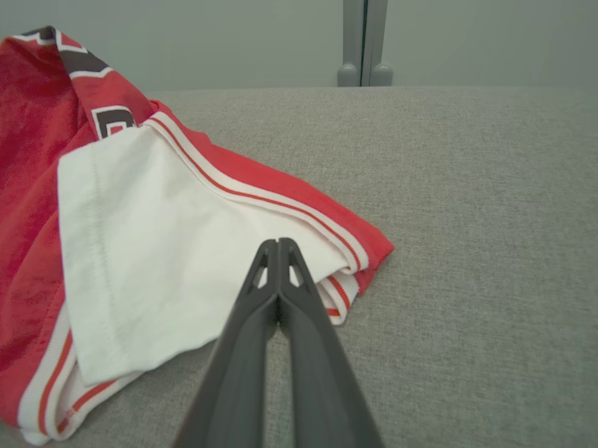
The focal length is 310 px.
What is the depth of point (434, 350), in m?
0.137
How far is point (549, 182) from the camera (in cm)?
18.7
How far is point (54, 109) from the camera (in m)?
0.190
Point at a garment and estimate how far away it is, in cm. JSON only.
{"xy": [52, 101], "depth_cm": 18.9}
